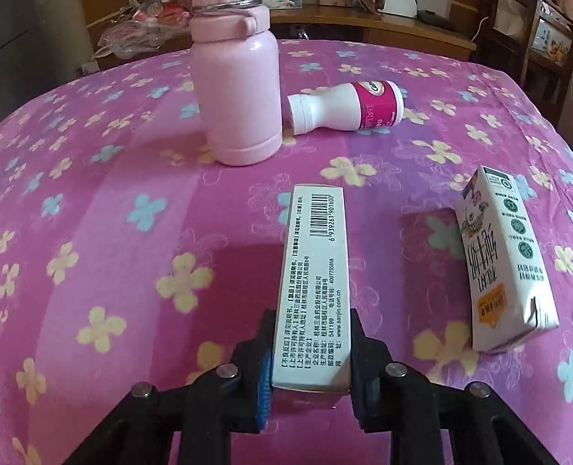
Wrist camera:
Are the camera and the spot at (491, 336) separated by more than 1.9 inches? yes
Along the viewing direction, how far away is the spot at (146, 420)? 5.6 centimetres
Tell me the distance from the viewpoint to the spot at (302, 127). 24.5 centimetres
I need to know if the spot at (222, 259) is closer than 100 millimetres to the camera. no
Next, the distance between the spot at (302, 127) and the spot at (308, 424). 23.1 centimetres
